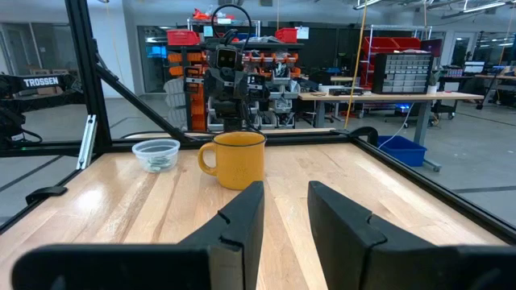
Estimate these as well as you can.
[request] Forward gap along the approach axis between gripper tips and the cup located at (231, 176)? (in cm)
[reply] 35.1 cm more.
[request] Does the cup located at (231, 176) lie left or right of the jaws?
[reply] My answer: left.
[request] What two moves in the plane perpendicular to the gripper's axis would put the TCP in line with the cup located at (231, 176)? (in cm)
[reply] Shift 6.4 cm left and 17.3 cm down.
